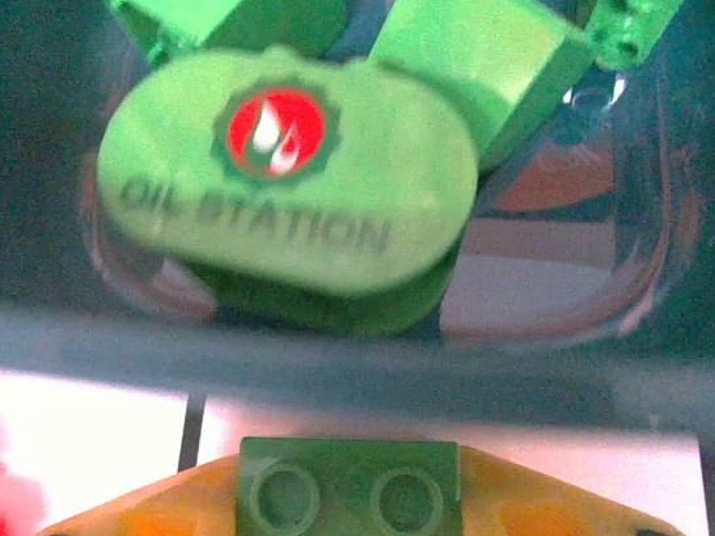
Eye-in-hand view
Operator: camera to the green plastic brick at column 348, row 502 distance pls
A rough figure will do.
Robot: 7 centimeters.
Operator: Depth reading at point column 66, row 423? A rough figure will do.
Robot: 11 centimeters.
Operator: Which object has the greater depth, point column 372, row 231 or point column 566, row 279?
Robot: Point column 566, row 279.
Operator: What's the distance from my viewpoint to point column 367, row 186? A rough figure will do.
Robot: 8 centimeters.
